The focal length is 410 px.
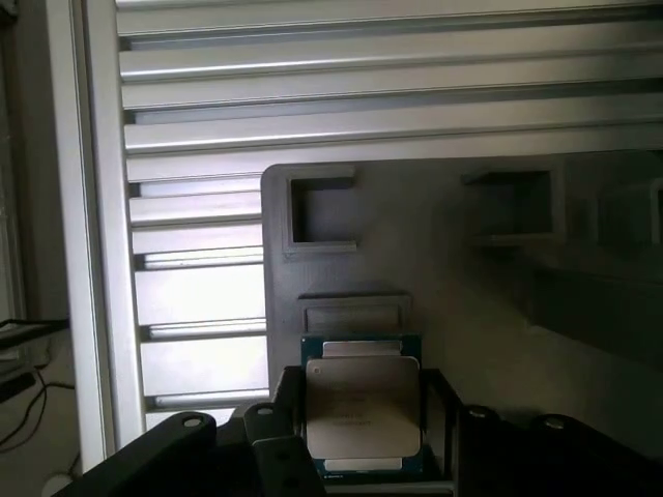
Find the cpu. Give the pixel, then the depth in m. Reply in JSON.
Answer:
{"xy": [363, 409], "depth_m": 0.140}

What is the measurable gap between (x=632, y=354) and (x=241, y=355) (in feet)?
0.578

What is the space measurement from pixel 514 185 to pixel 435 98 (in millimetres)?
63

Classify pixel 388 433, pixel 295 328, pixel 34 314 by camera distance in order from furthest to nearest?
pixel 34 314 > pixel 295 328 > pixel 388 433

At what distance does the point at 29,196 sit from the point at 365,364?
118.7cm

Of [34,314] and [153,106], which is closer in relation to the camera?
[153,106]

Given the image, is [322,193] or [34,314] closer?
[322,193]

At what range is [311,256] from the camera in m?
0.216

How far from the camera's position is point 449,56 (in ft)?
0.721

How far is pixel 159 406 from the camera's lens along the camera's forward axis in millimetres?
227

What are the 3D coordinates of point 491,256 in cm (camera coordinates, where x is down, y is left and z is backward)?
(0.2, -8.5, -21.5)

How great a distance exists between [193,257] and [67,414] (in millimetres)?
1110

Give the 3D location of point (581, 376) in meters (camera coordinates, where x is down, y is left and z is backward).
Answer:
(0.067, -0.135, -0.218)

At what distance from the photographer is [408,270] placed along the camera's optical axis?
0.216m

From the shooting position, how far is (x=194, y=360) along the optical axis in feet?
0.735

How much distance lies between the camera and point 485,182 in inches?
8.31

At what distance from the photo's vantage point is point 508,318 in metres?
0.216

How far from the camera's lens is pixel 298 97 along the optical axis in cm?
22.1
